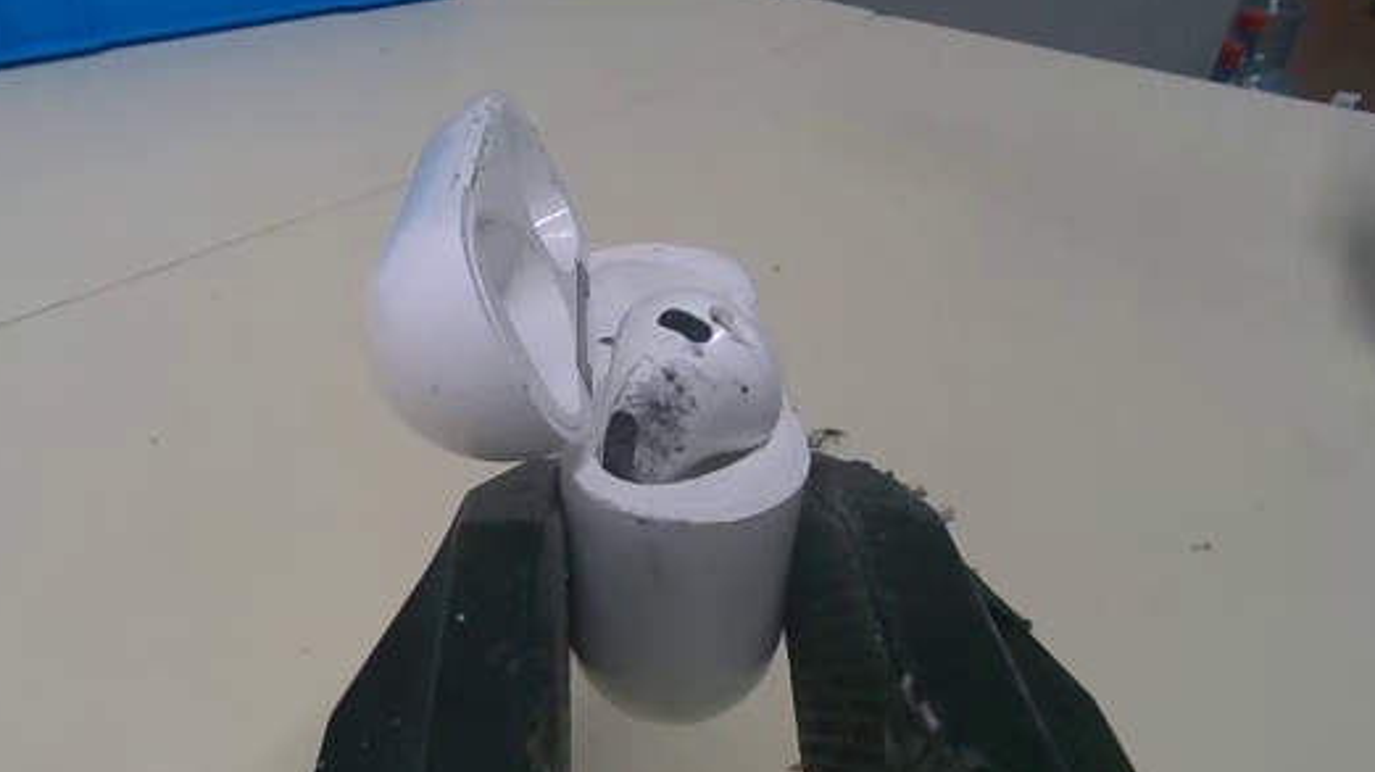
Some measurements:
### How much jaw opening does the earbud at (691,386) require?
Approximately 1.4 centimetres.

